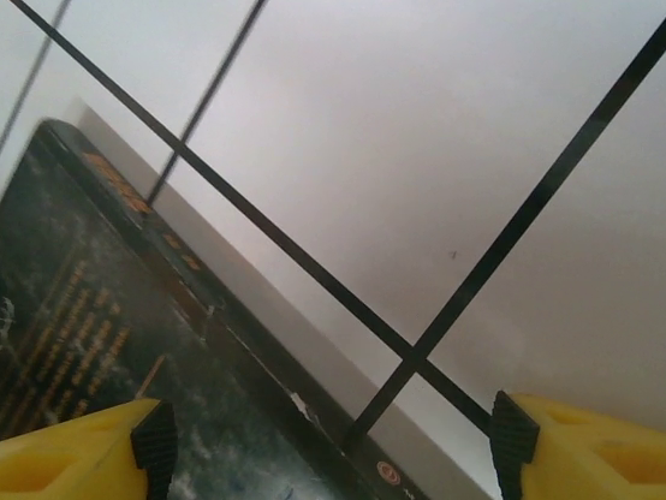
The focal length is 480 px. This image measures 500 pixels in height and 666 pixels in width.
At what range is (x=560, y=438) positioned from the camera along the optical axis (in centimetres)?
7.1

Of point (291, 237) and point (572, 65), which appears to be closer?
point (572, 65)

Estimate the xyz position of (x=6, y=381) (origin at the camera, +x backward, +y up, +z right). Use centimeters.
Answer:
(-16.4, -4.7, -11.6)

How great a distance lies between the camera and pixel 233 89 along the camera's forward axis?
14.3 cm

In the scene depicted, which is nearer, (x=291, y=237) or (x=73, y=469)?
(x=73, y=469)

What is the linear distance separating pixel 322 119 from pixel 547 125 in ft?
0.182

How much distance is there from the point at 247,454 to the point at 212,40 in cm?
12.3

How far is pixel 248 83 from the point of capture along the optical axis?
14.0 cm

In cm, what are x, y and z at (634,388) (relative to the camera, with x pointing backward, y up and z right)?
(-8.9, -2.6, 5.6)

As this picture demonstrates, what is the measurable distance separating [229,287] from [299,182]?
3.7cm

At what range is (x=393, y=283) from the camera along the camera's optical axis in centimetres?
11.4

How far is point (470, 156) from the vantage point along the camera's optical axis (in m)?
0.107

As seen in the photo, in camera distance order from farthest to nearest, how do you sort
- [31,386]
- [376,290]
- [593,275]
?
[31,386], [376,290], [593,275]

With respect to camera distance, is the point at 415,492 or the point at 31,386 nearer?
the point at 415,492

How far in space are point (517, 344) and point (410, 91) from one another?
0.208 ft

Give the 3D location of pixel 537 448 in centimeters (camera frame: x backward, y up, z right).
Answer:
(-7.5, -3.1, 3.2)

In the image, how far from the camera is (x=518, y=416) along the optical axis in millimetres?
81

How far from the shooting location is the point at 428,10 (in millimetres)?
115

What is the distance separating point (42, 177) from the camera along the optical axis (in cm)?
16.5

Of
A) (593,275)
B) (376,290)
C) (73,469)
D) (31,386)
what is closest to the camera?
(73,469)

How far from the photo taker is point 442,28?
0.371 feet

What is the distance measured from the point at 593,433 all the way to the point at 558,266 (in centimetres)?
3.5

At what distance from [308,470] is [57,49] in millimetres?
191
